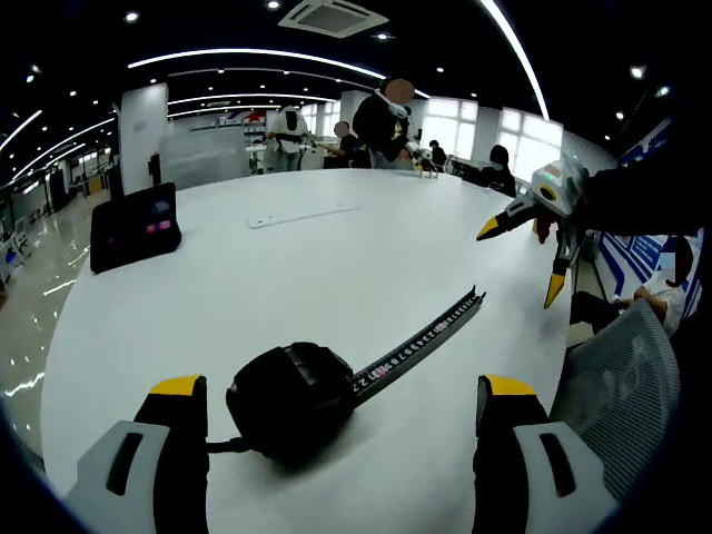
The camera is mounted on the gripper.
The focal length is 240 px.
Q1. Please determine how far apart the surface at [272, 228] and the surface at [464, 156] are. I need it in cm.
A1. 576 cm

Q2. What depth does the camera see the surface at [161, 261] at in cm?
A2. 33 cm

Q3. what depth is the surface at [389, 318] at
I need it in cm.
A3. 28 cm

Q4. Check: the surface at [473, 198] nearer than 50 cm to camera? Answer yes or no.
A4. no

